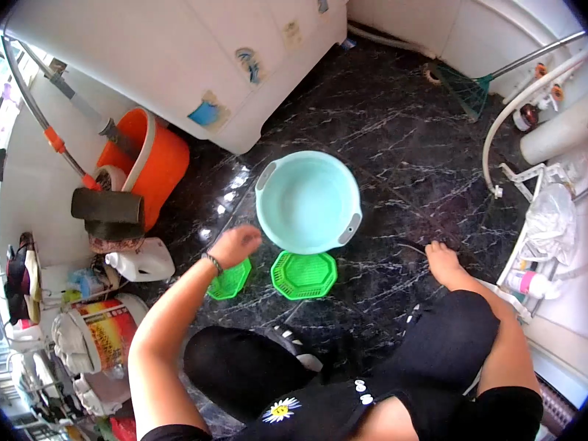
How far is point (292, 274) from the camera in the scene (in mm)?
640

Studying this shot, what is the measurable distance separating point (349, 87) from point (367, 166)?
29.3cm

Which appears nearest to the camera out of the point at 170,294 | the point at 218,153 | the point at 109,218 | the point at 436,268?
the point at 170,294

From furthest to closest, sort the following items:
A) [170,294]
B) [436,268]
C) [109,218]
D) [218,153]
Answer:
1. [218,153]
2. [109,218]
3. [436,268]
4. [170,294]

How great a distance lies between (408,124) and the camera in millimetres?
597

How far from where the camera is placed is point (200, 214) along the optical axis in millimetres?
751

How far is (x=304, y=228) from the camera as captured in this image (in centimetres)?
55.7

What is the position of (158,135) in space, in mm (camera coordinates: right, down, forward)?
(-434, -271, 598)

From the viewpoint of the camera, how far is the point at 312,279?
2.067ft

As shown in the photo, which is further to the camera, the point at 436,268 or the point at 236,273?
the point at 236,273

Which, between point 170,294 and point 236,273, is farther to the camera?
point 236,273

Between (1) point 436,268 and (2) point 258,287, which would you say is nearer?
(1) point 436,268

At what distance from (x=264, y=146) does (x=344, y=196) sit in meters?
0.331

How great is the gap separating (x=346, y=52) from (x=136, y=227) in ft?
3.143

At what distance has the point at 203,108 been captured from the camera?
0.413 m

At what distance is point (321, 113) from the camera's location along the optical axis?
660 millimetres

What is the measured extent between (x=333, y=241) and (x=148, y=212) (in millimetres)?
631

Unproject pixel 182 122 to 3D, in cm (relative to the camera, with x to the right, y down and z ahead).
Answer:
(-23.8, -20.9, 41.0)

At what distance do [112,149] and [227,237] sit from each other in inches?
26.36

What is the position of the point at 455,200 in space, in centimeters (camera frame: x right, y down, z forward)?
(48.4, -5.7, 55.3)

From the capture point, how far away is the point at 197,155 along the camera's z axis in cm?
75.0

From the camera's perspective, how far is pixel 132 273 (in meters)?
0.561

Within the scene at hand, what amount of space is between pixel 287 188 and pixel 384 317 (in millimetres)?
465
